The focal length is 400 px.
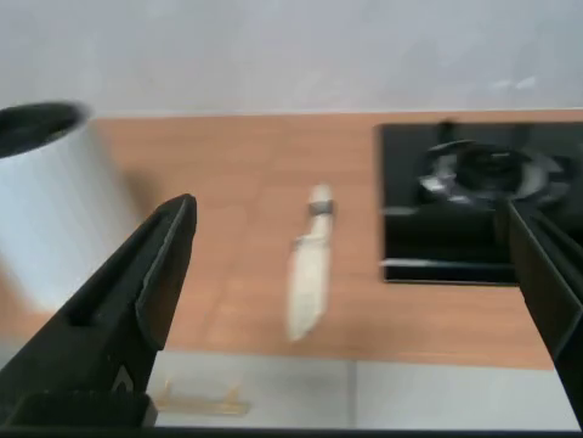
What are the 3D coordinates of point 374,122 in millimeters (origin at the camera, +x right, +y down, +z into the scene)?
(167, -192, 782)

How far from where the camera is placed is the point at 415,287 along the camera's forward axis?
453 mm

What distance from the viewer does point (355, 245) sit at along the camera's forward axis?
51.9cm

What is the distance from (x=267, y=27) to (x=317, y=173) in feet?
1.05

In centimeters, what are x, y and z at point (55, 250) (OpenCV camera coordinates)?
(-24.4, 3.2, 42.8)

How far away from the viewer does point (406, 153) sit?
670 millimetres

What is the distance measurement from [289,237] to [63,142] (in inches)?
11.06

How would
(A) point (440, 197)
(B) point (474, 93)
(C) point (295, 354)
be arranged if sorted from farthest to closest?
(B) point (474, 93) > (A) point (440, 197) > (C) point (295, 354)

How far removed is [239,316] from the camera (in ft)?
1.48

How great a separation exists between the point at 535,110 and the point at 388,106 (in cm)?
29.6

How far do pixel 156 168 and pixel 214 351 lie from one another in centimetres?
41.4

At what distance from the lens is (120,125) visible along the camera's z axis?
35.53 inches

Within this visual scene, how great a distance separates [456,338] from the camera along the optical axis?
0.40 m

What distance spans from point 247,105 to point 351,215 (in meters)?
0.44

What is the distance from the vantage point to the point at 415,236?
1.690 feet

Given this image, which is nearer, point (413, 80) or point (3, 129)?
point (3, 129)

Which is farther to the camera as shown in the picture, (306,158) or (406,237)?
(306,158)

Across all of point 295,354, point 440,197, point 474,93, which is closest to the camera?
point 295,354

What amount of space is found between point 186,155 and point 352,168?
0.32 m

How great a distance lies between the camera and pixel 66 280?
1.476 feet

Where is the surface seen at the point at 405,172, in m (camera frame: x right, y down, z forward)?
(0.184, -0.075, 0.629)

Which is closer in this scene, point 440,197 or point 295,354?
point 295,354

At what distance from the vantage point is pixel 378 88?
804 mm
